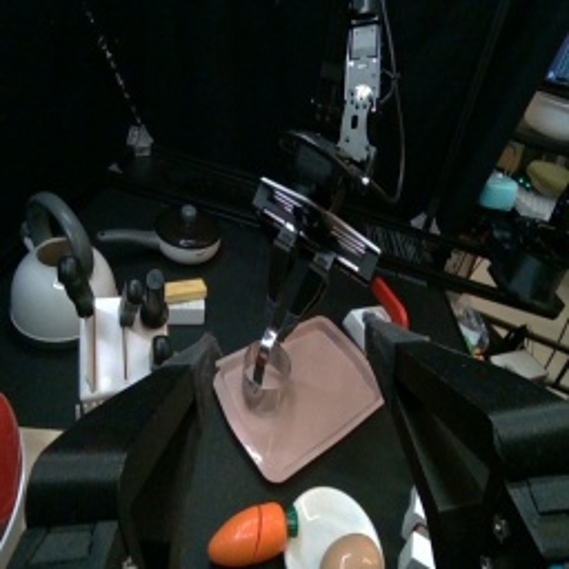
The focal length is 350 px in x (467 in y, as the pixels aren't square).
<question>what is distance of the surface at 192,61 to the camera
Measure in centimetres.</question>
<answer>89 cm.</answer>
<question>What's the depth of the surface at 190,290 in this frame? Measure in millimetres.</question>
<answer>561 mm.</answer>
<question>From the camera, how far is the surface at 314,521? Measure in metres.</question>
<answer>0.37 m.</answer>
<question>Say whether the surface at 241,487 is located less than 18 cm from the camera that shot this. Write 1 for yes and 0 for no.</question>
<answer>0</answer>
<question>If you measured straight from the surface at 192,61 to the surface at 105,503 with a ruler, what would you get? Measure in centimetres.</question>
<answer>98 cm.</answer>
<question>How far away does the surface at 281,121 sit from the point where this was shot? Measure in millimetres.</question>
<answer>931 mm.</answer>
